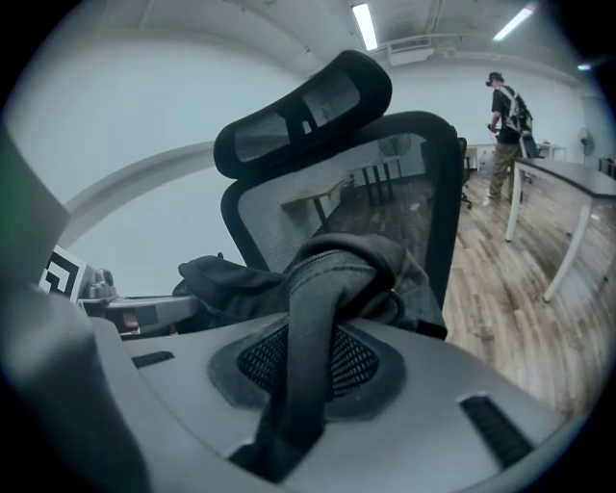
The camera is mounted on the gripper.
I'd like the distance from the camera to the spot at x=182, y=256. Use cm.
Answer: Approximately 77.6cm.
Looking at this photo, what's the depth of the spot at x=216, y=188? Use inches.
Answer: Approximately 39.2in.
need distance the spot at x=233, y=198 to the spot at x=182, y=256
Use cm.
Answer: Approximately 80.6cm.
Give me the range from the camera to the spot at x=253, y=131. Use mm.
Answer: Approximately 246mm.
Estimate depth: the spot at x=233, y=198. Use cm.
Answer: Approximately 33.6cm.
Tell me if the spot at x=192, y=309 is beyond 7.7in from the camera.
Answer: No.
